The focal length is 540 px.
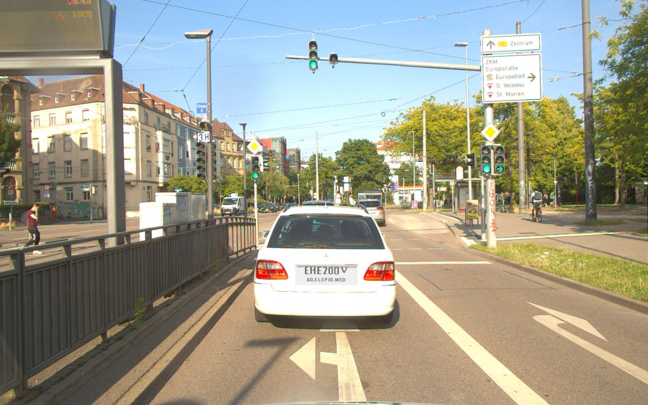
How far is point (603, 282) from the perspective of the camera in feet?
31.9

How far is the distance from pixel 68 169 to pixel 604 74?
6811 centimetres

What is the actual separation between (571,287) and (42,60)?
911 cm

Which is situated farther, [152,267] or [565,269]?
[565,269]

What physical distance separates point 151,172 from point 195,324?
244 feet

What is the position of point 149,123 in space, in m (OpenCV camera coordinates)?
(-25.37, -10.20, 76.83)

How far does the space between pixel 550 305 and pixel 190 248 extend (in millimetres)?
5591

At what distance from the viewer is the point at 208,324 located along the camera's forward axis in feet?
21.5

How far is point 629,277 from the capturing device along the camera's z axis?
968 centimetres

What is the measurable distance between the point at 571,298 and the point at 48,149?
78.7m

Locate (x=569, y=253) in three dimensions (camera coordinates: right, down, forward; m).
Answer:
(6.03, 1.31, 13.69)

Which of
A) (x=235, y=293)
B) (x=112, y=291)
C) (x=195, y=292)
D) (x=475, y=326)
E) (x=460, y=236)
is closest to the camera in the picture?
(x=112, y=291)

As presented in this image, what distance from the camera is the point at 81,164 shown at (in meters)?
71.8

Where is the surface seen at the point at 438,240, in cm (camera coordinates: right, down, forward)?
(419, 153, 2097)

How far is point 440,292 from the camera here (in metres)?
9.50

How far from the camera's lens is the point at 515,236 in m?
20.6

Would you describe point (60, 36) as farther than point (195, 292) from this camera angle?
No

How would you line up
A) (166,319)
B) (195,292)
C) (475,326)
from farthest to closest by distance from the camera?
(195,292), (475,326), (166,319)

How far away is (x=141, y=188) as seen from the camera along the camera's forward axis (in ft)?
240

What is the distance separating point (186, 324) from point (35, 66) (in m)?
3.11

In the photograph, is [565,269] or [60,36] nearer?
[60,36]

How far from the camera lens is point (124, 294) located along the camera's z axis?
5572 millimetres

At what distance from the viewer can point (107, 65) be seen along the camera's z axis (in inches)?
222
